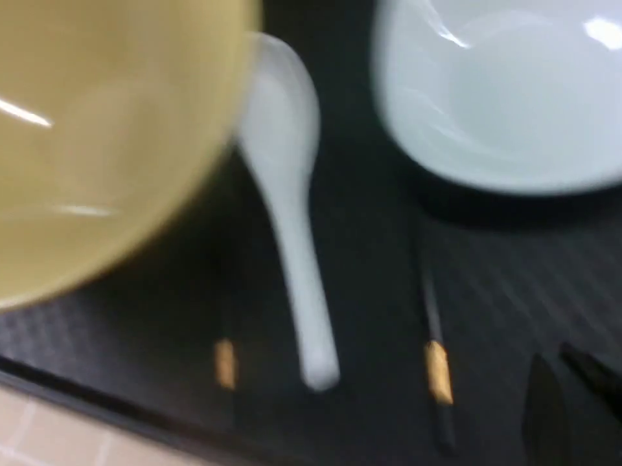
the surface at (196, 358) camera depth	11.3 inches
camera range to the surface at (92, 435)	11.5 inches
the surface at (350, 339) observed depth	10.3 inches
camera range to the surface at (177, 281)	12.0 inches
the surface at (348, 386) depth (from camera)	10.1 inches
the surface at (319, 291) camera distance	10.9 inches
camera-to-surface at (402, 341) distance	10.0 inches
